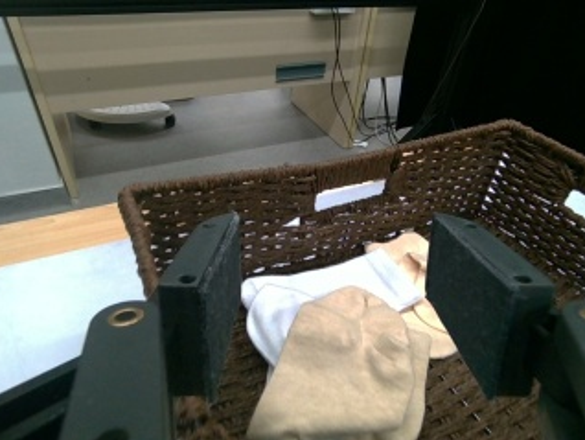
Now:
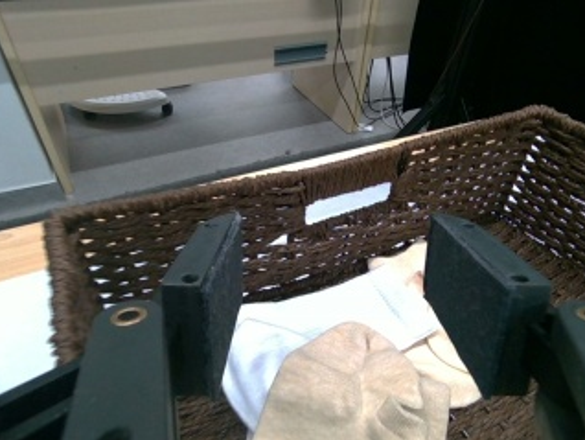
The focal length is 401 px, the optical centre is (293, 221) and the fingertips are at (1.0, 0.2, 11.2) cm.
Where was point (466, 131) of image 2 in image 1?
[447, 138]
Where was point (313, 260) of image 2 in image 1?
[320, 241]
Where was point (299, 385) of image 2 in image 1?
[313, 324]
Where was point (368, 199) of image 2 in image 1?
[366, 192]
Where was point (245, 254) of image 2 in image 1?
[265, 233]
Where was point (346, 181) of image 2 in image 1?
[349, 175]
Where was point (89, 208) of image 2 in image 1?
[151, 185]
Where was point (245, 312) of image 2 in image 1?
[263, 280]
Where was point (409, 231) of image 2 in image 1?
[400, 221]
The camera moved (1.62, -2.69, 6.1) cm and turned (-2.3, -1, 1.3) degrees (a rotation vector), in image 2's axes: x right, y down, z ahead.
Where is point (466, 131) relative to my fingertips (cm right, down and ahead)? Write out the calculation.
In image 1: (447, 138)
Lens distortion: small
Corrected for the turn = (447, 138) rotated by (2.3, 1, -1.3) degrees = (454, 117)
Parallax in y = 117 − 131 = -14 px
Pixels from centre = 117 − 221 = -104 px
Depth = (focal length × move down − pixels from centre × move ahead) / parallax = (401 × (-2.69) − (-104) × 6.1) / (-14) = (-1078.69 − (-634.4)) / (-14) = -444.29 / (-14) = 31.7 cm
Right of the camera = (x − centre x) × depth / focal length = (466 − 293) × 31.7 / 401 = 13.7 cm
Down from the camera = (y − centre y) × depth / focal length = (131 − 221) × 31.7 / 401 = -7.1 cm
From the fingertips = (right, down, depth) − fingertips = (13.7, -7.1, 31.7) − (1.0, 0.2, 11.2) = (12.7, -7.3, 20.5) cm
If I closed now, would that point be between the fingertips? no
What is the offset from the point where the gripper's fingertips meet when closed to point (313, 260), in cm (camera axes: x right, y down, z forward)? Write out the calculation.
In image 1: (320, 241)
Lens distortion: small
Corrected for the turn = (320, 241) rotated by (2.3, 1, -1.3) degrees = (327, 224)
Parallax in y = 224 − 260 = -36 px
Pixels from centre = 224 − 221 = 3 px
Depth = (focal length × move down − pixels from centre × move ahead) / parallax = (401 × (-2.69) − 3 × 6.1) / (-36) = (-1078.69 − 18.3) / (-36) = -1096.99 / (-36) = 30.5 cm
Right of the camera = (x − centre x) × depth / focal length = (313 − 293) × 30.5 / 401 = 1.5 cm
Down from the camera = (y − centre y) × depth / focal length = (260 − 221) × 30.5 / 401 = 3.0 cm
From the fingertips = (right, down, depth) − fingertips = (1.5, 3.0, 30.5) − (1.0, 0.2, 11.2) = (0.5, 2.8, 19.3) cm
If I closed now, would that point be between the fingertips? no
